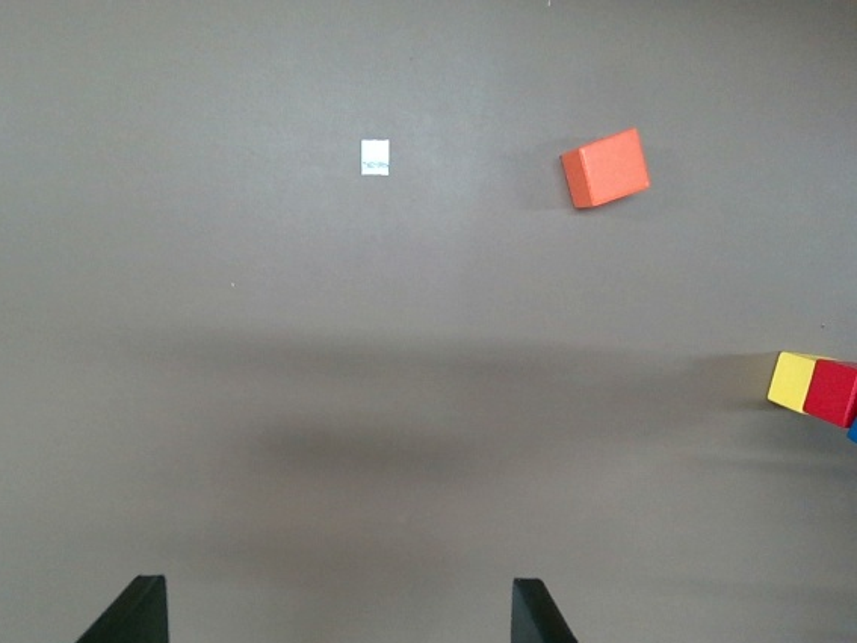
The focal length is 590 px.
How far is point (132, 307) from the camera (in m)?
0.54
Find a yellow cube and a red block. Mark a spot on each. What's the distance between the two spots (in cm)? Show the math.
Yellow cube: at (794, 366), depth ≈ 53.5 cm
Red block: at (832, 397), depth ≈ 49.3 cm
Difference in the image plane ≈ 2.6 cm
Depth difference = 53.5 - 49.3 = 4.2 cm
Total distance = sqrt(difference in the image plane^2 + depth difference^2) = sqrt(2.6^2 + 4.2^2) = 4.9 cm
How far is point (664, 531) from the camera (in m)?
0.59
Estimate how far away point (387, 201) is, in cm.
51.8
